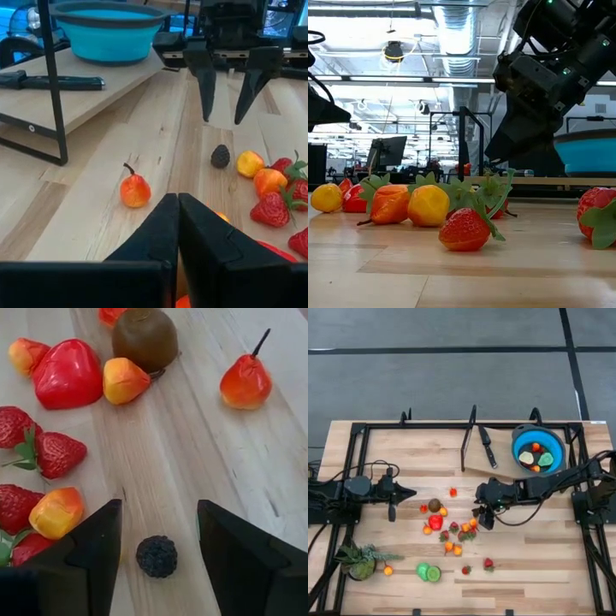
[INFO] the dark berry @ (157, 556) z distance from camera (m): 0.146
[INFO] point (140, 438) z distance from camera (m): 0.196
[INFO] distance from camera to point (192, 361) (m): 0.216
[INFO] front-most of point (104, 532), point (79, 516): point (104, 532)
[INFO] depth at point (233, 478) (m): 0.176
[INFO] point (131, 462) z-depth (m): 0.190
[INFO] camera range to point (233, 348) (m): 0.216
[INFO] range the dark berry @ (157, 556) to point (233, 478) (m): 0.068
